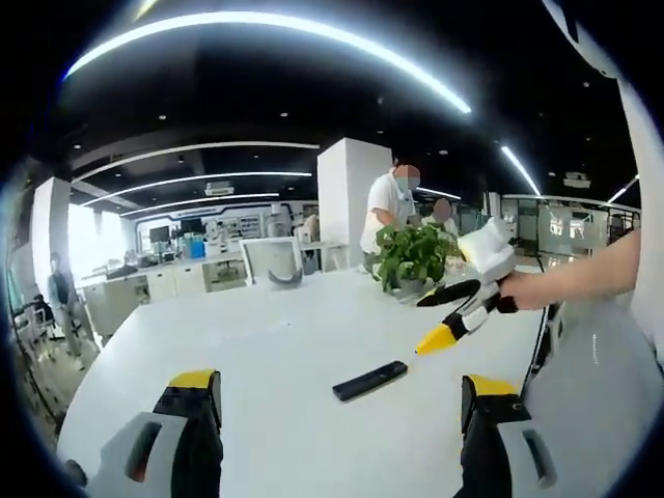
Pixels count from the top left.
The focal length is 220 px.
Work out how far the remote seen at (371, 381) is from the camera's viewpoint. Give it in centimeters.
About 34.8 cm from the camera.
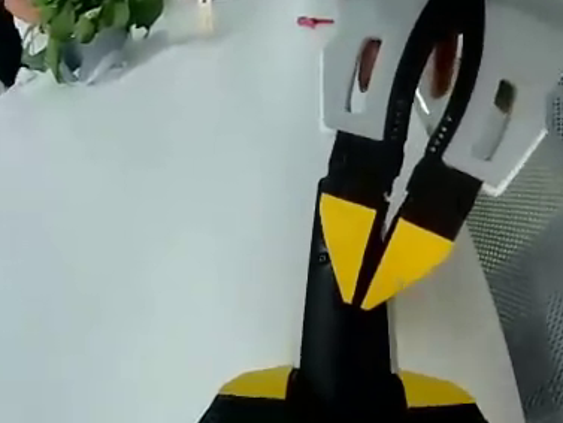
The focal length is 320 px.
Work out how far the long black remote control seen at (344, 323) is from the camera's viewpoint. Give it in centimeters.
About 12.8 cm from the camera.
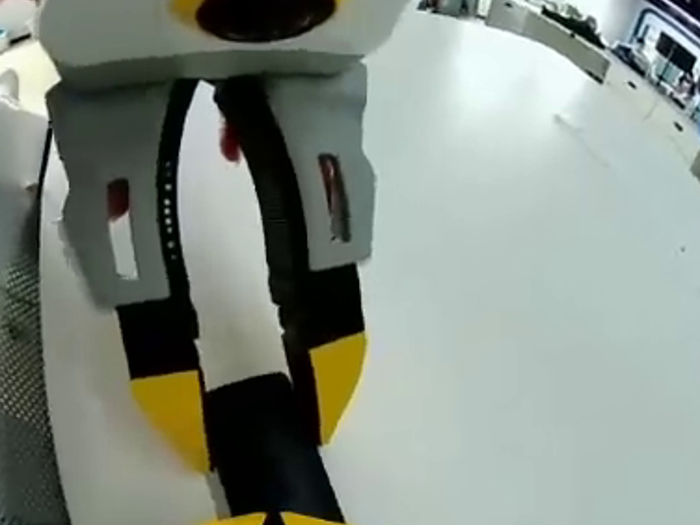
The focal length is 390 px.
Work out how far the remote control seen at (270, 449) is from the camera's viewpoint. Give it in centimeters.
About 12.5 cm from the camera.
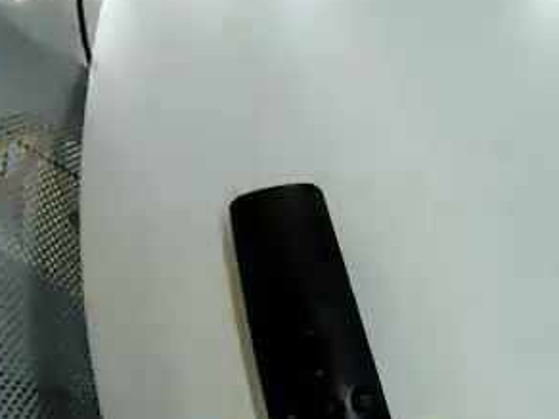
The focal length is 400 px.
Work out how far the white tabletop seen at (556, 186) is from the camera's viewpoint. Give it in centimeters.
About 16.3 cm from the camera.
